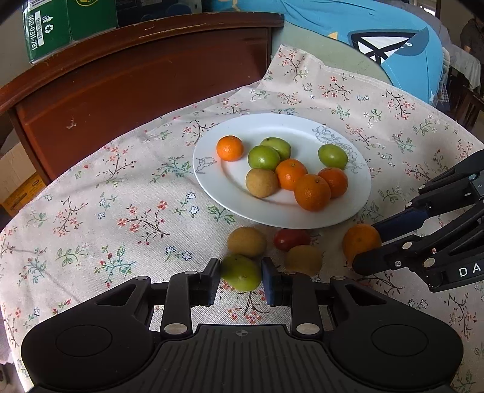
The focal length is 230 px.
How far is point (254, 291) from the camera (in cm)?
15.9
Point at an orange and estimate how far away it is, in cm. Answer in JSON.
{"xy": [359, 240], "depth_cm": 15.6}
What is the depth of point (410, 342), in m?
0.043
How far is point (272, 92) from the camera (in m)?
0.383
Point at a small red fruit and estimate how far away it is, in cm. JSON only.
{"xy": [291, 238], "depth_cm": 17.4}
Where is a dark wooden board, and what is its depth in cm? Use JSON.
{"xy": [136, 90], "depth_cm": 25.1}
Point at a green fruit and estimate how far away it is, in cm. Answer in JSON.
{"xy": [242, 277], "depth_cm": 14.7}
